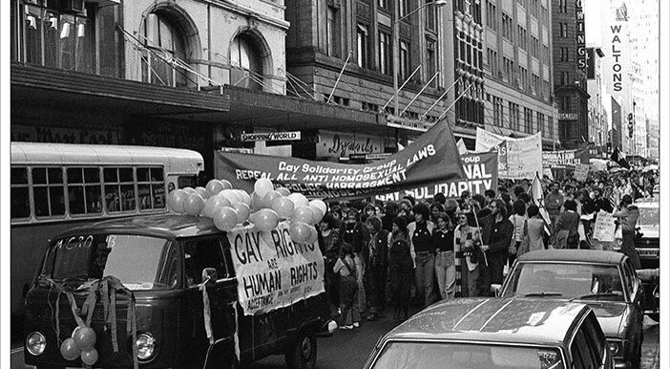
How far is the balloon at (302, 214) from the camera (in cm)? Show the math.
Edge pixels: (291, 217), (314, 217)
True span ≈ 26.2 cm
Apparent span = 314 − 291 = 23 px
Focal length ≈ 900 px
Depth = focal length × true span / apparent span = 900 × 26.2 / 23 = 1025.2 cm
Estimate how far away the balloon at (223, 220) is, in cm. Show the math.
Edge pixels: (226, 206), (226, 232)
True span ≈ 25.3 cm
Apparent span = 232 − 206 = 26 px
Depth = focal length × true span / apparent span = 900 × 25.3 / 26 = 875.8 cm
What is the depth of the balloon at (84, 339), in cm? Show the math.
Edge pixels: (84, 326), (84, 349)
True span ≈ 19.8 cm
Apparent span = 349 − 326 = 23 px
Depth = focal length × true span / apparent span = 900 × 19.8 / 23 = 774.8 cm
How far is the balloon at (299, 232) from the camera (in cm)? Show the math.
Edge pixels: (289, 232), (311, 232)
True span ≈ 25.7 cm
Apparent span = 311 − 289 = 22 px
Depth = focal length × true span / apparent span = 900 × 25.7 / 22 = 1051.4 cm
